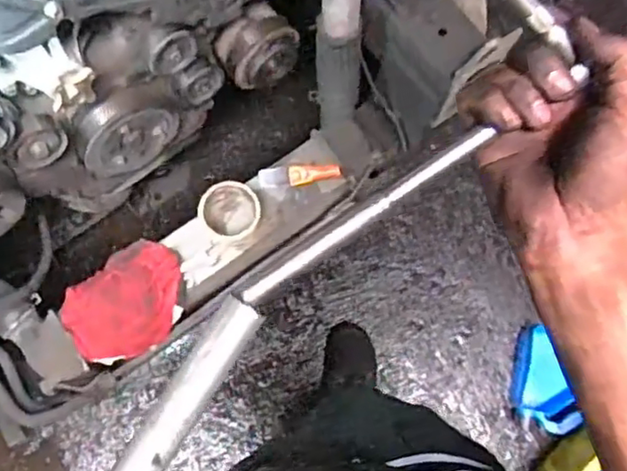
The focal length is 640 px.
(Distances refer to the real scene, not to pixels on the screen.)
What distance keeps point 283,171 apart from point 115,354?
370 millimetres

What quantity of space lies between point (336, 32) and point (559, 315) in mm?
661

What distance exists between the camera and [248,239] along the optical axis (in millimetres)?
961

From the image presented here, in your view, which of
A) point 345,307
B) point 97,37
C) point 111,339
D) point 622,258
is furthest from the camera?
point 345,307

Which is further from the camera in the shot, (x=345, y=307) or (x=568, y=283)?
(x=345, y=307)

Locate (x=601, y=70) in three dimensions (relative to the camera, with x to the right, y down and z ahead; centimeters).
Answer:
(14.6, -8.5, 34.1)

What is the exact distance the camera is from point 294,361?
1.417 meters

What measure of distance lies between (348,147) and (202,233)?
265mm

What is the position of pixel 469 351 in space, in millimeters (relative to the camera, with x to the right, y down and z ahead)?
(342, 260, 1476)

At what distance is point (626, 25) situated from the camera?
1740mm

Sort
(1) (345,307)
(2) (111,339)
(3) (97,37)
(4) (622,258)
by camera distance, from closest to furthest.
(4) (622,258), (3) (97,37), (2) (111,339), (1) (345,307)

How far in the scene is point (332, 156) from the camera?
1.005m

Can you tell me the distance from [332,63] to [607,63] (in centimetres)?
67.3

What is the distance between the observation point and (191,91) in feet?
3.064

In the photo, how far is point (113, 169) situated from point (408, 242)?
770 mm

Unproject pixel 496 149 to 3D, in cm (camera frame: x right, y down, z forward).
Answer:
(10.2, -4.9, 37.2)

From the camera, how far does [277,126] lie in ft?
5.132

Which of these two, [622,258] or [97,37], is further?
[97,37]

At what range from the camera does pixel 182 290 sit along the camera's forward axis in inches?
37.02

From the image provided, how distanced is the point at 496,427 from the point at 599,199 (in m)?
1.220

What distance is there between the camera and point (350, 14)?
0.906 meters

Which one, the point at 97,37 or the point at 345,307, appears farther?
the point at 345,307

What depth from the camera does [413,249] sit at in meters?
1.497
